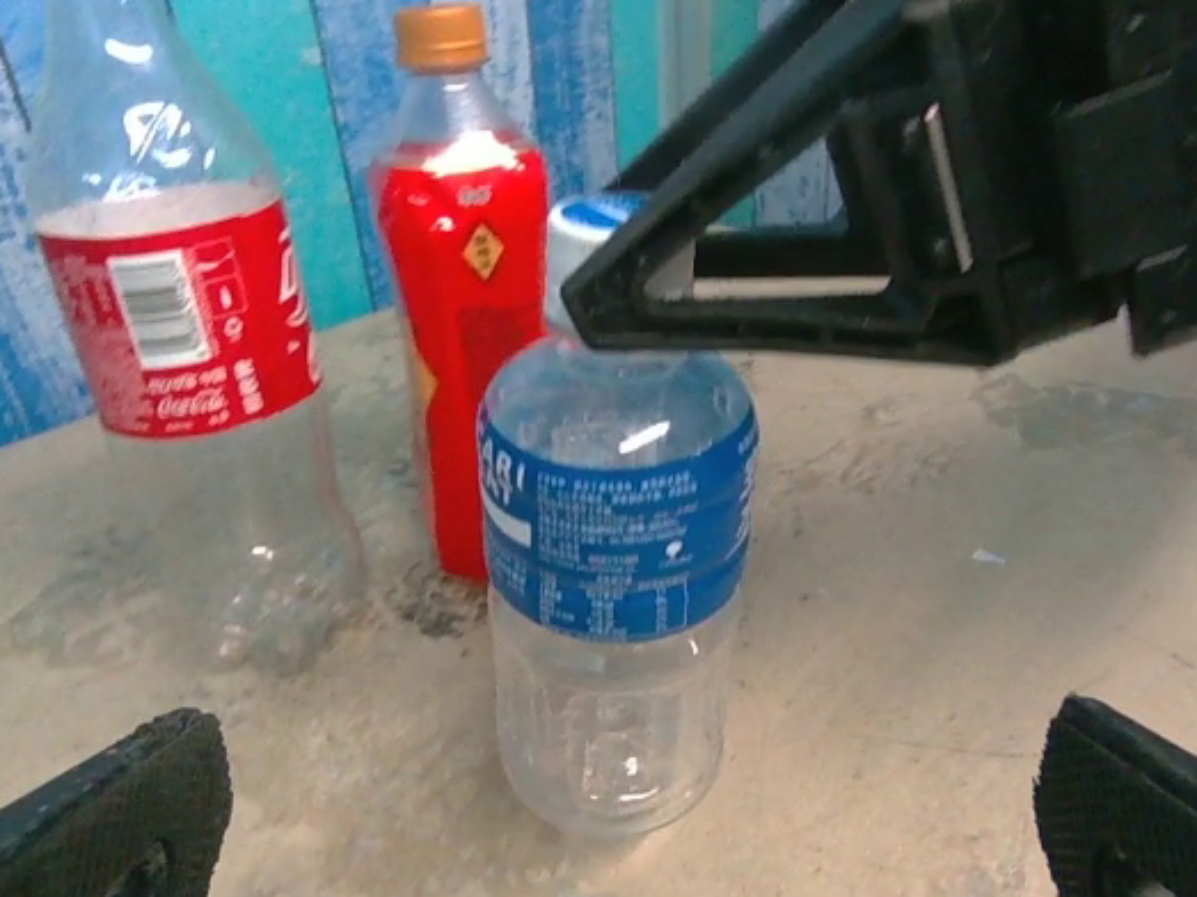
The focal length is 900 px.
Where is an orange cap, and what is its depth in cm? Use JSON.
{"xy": [440, 40], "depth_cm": 28.8}
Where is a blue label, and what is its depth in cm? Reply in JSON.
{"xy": [607, 554], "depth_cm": 18.8}
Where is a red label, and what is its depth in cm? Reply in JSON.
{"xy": [191, 316], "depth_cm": 26.0}
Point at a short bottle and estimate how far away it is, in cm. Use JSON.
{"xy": [616, 458], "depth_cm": 18.1}
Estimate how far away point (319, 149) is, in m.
0.621
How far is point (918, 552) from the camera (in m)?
0.385
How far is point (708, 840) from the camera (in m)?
0.265
